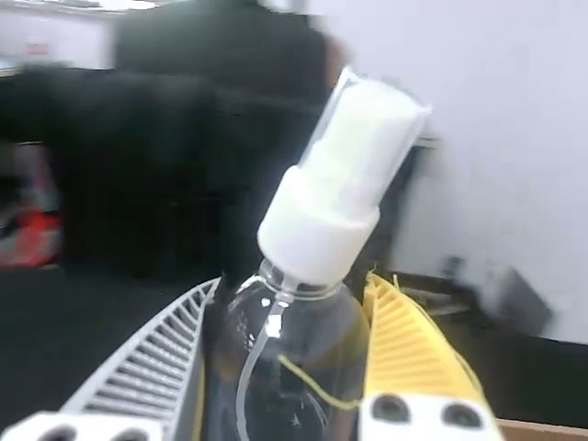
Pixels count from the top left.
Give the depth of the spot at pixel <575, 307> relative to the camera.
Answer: 112.3 centimeters or so.
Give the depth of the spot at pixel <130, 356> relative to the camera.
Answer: 9.1 centimeters or so.
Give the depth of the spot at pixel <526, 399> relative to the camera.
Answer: 36.9 centimeters or so.
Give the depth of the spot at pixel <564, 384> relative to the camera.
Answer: 39.1 centimeters or so.
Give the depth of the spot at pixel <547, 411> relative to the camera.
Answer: 35.8 centimeters or so.
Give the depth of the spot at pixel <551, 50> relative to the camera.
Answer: 126.9 centimeters or so.
